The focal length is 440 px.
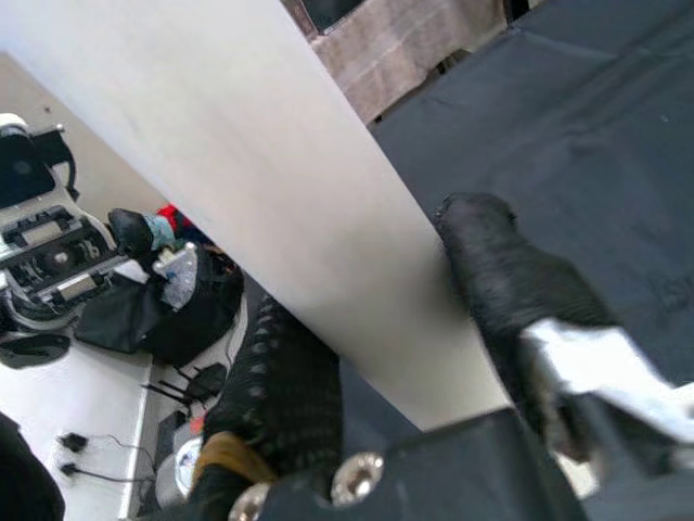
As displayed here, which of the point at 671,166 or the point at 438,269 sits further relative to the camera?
the point at 671,166

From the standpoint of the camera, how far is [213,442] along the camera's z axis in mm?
62

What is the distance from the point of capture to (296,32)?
0.06m

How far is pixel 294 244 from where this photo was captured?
0.06m

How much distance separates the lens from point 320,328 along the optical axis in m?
0.07

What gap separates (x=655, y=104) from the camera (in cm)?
44.7

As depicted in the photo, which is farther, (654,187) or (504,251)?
(654,187)

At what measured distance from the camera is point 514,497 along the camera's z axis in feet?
0.13

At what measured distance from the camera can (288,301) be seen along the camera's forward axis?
68 mm

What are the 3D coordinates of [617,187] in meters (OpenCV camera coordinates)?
(0.223, -0.057, 0.362)

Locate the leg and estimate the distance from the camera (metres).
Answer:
[218, 152], 0.059 metres

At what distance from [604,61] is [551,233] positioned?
33.2 cm

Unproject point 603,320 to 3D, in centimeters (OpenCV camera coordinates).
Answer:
(3.6, 0.9, 6.2)

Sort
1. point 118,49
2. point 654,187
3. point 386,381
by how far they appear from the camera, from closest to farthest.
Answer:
point 118,49, point 386,381, point 654,187

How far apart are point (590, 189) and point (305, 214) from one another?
1.213 feet

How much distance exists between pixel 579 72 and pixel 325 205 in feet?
1.95

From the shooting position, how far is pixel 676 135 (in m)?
0.40

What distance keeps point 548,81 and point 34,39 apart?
60.4 centimetres
